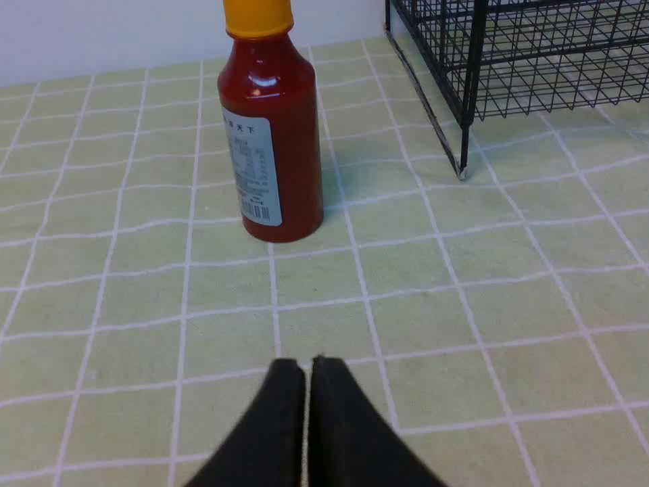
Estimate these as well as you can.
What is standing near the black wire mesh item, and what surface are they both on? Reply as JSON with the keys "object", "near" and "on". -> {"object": "red bottle with a yellow top", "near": "black wire mesh item", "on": "tiled surface"}
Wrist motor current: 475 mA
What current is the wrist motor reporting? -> 475 mA
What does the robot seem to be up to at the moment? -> Possibly reaching for the red bottle, though it isn't certain.
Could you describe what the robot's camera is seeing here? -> The camera looks down over a pale greenish-beige surface marked with a grid of white lines, like tiles. A dark red bottle with a yellow top and a pale label stands toward the back, and part of a black wire mesh item shows at the top right. Dark gripper fingertips poke in at the bottom edge.
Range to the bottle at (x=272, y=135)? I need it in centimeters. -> Roughly 30.5 cm from the viewpoint.
